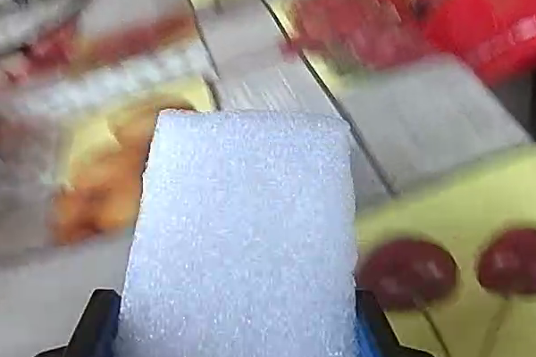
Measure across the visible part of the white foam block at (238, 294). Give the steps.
True span ≈ 4.8 cm
Edges: (122, 294), (353, 294)
Span in the image = 353 − 122 = 231 px
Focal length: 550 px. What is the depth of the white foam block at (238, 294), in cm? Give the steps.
Distance = focal length × true span / span in the image = 550 × 4.8 / 231 = 11.4 cm
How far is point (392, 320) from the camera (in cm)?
16.5
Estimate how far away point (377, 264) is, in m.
0.184
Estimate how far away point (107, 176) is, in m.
0.268
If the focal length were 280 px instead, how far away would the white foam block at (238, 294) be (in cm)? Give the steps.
Distance = focal length × true span / span in the image = 280 × 4.8 / 231 = 5.8 cm
